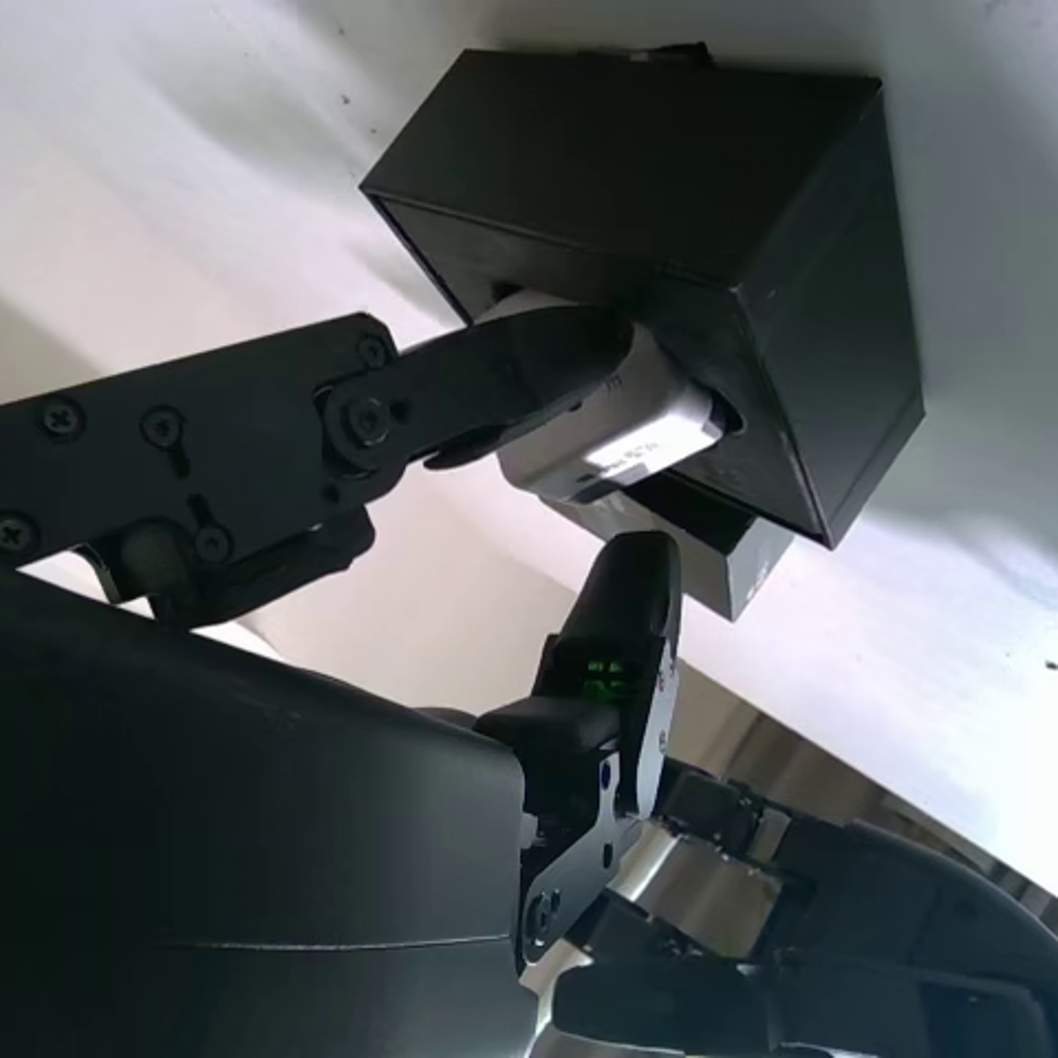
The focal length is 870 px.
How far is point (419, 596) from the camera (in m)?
1.242
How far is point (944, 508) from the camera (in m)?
0.228
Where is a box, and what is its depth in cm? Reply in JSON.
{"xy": [770, 243], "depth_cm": 12.1}
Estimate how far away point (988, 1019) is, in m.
0.225
